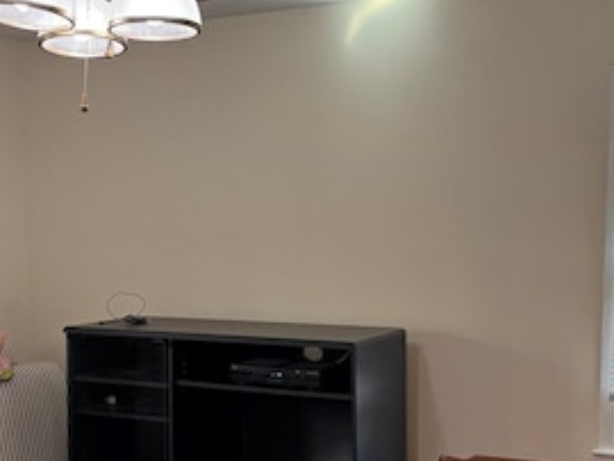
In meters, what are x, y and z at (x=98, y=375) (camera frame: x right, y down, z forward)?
(-0.80, 0.56, 3.53)

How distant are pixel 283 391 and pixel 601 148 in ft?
4.38

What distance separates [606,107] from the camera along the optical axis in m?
3.25

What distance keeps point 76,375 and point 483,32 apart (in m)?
1.96

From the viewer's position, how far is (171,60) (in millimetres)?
3960

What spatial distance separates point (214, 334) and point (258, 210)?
67 cm

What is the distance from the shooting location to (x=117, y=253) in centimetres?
410

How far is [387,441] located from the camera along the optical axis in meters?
3.32

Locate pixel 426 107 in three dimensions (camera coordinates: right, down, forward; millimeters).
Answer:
(425, -442, 3505)

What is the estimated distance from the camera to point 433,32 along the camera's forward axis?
138 inches

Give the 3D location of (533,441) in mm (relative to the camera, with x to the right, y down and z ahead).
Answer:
(781, 740, 3320)

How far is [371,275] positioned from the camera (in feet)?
11.8

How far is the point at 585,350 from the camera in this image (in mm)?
3245

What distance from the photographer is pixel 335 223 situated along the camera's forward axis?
3649mm

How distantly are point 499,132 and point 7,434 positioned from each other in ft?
7.14

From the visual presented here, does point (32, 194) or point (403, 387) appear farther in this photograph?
point (32, 194)

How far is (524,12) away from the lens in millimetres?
3365

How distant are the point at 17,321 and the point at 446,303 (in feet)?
6.59

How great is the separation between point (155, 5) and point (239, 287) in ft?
6.64

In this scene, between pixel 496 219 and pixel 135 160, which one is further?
pixel 135 160

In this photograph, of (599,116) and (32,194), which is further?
(32,194)
